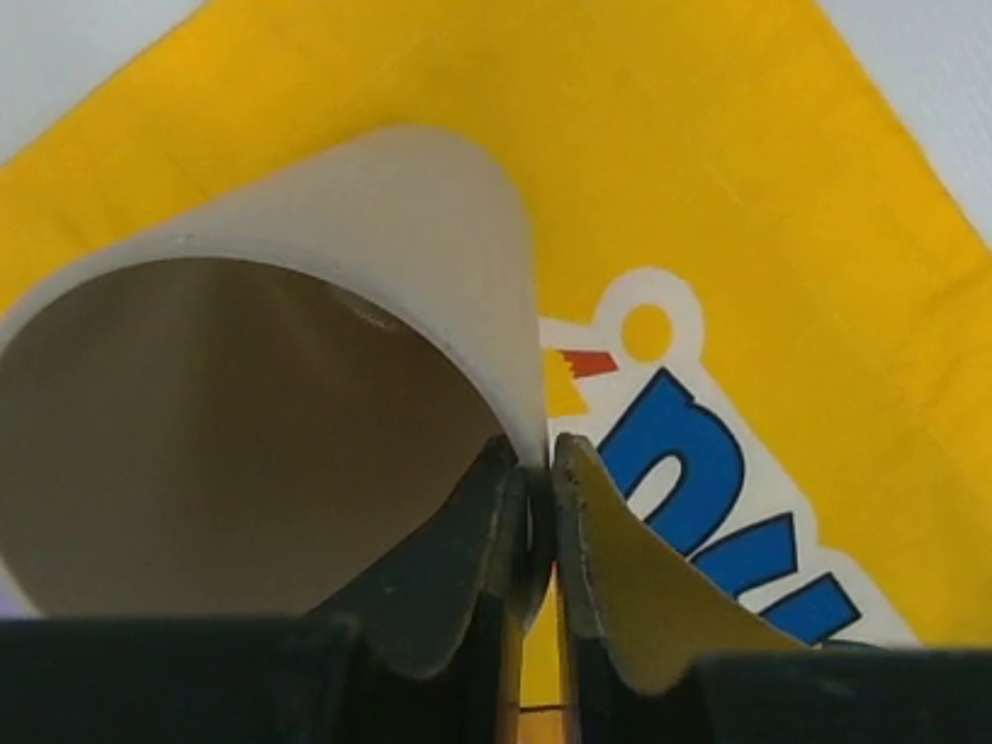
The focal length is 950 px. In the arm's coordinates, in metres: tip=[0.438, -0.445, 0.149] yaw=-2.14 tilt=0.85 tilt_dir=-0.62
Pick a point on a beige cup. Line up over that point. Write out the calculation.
Beige cup: pixel (237, 399)
Where the gripper would land: (538, 461)
Offset right in the image ≈ -0.062 m
Offset up in the image ≈ 0.006 m
Image right, in the arm's axes = (cos(yaw), sin(yaw)) = (cos(-2.14), sin(-2.14)) = (-0.539, -0.842)
Image up, in the arm's axes = (-sin(yaw), cos(yaw)) = (0.842, -0.539)
Move = offset right · image right + offset up · image up = -0.062 · (-0.539, -0.842) + 0.006 · (0.842, -0.539) = (0.038, 0.049) m
Target = tip + move = (0.438, -0.445) + (0.038, 0.049) = (0.476, -0.396) m
Length of the move = √(0.038² + 0.049²) = 0.062 m
Lined up before the move (within 0.02 m)? 0.062 ≥ 0.02, so no
